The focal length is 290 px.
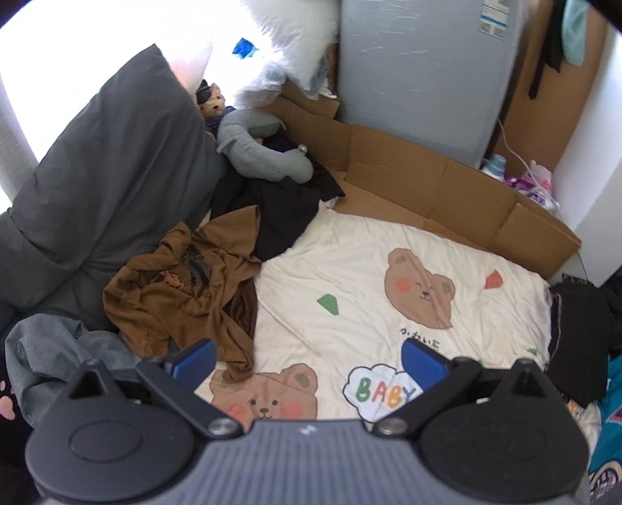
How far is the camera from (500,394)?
6.8 cm

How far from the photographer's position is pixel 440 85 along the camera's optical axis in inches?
20.39

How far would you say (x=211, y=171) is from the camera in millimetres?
610

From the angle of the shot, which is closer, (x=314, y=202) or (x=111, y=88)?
(x=111, y=88)

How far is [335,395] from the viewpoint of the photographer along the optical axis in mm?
503

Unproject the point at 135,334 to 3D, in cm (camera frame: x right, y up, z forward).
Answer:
(-33.8, -11.6, 47.9)

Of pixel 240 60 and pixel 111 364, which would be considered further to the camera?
pixel 240 60

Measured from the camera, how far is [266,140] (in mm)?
738

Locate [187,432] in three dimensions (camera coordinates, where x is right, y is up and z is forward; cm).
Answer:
(-2.8, -3.6, 5.4)

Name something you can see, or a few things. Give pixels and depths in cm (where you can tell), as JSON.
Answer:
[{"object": "grey wrapped panel", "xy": [420, 74], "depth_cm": 52.1}, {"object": "cream bear-print blanket", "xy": [350, 272], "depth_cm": 63.9}, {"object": "crumpled brown garment", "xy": [187, 295], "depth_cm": 57.0}, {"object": "grey cloth", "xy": [47, 354]}, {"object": "folded black garment", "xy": [579, 342]}, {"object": "dark grey pillow", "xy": [101, 187], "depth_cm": 42.1}]

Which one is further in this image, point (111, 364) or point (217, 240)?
point (217, 240)

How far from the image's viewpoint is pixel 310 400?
49.8cm

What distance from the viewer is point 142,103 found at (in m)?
0.427

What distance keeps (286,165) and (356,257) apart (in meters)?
0.269

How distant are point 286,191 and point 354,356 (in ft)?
1.261

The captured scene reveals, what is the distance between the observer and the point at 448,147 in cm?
62.5

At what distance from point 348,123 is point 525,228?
1.740ft

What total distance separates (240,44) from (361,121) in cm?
43.2
